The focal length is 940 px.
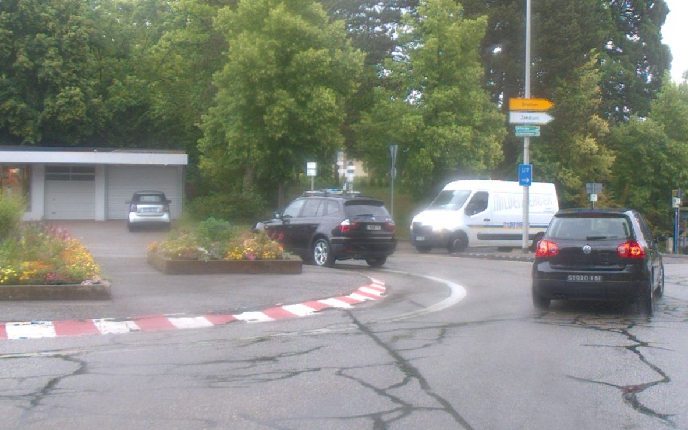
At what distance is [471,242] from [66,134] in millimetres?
36316

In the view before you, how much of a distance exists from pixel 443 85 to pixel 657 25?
84.4ft

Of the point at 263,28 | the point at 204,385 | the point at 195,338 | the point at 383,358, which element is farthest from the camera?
the point at 263,28

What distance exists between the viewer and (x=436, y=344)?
1035 centimetres

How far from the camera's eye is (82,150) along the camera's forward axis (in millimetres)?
51165

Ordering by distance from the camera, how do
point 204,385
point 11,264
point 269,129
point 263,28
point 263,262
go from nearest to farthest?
point 204,385
point 11,264
point 263,262
point 269,129
point 263,28

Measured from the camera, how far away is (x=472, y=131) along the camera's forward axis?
40027mm

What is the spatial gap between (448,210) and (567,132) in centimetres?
1646

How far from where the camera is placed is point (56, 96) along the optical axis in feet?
189

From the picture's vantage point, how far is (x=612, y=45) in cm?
5677

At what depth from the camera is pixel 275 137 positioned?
38359 mm

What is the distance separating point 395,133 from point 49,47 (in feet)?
90.2

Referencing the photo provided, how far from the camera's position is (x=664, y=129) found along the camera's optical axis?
50.3m

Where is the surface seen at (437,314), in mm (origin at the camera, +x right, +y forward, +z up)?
(1282, 12854, -1297)

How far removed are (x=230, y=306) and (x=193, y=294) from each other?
4.44 feet

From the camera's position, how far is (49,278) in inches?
511

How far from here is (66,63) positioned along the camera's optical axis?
192ft

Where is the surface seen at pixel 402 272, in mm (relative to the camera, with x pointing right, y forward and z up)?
(1282, 20615, -1193)

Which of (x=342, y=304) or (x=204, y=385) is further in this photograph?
(x=342, y=304)

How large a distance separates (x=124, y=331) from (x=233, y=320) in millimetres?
1492

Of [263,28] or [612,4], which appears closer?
[263,28]

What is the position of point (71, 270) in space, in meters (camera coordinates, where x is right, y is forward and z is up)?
(-3.74, 13.17, -0.72)

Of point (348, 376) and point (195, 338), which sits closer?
point (348, 376)
